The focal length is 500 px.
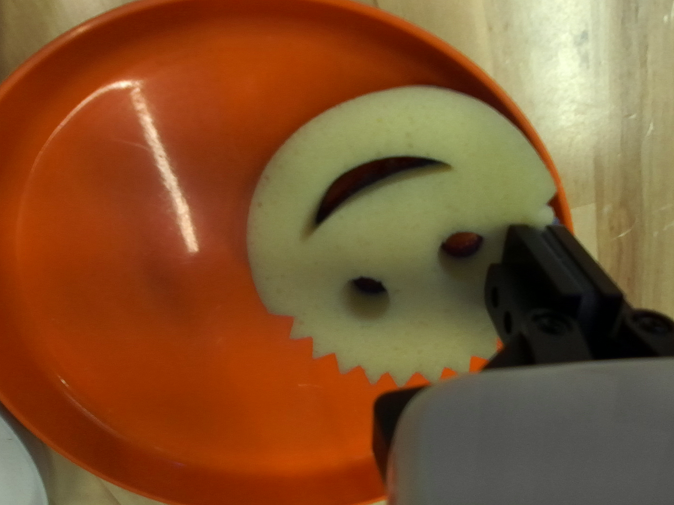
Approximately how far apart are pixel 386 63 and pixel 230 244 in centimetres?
9.6

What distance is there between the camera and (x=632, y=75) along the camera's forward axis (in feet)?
0.623

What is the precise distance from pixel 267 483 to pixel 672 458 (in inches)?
9.62

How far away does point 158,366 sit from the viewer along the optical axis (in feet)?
0.788

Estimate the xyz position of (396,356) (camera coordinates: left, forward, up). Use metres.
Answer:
(-0.021, 0.178, -0.037)

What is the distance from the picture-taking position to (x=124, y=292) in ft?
0.723

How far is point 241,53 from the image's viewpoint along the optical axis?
0.177 metres

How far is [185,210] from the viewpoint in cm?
20.4

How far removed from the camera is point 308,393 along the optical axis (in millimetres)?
253

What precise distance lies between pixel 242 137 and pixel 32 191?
8.6 centimetres

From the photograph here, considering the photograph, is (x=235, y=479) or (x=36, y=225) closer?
(x=36, y=225)

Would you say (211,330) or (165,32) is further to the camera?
(211,330)

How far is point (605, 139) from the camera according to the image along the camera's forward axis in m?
0.201

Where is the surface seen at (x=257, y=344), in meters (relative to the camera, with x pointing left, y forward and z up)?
(0.038, 0.237, -0.044)

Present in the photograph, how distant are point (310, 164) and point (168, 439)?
18.6 centimetres

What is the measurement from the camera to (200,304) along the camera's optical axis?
22.6cm

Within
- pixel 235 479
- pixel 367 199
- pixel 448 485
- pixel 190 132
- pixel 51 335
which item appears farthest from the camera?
pixel 235 479

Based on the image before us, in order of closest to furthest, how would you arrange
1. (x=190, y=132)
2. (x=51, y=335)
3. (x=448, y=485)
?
(x=448, y=485) → (x=190, y=132) → (x=51, y=335)

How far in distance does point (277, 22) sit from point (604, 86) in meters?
0.124

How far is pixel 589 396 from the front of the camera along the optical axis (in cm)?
7.3

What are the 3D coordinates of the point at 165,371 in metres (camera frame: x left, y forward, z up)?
(0.084, 0.242, -0.058)

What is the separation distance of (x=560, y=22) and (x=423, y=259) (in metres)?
0.101

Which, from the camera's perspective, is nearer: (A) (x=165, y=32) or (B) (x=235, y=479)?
(A) (x=165, y=32)
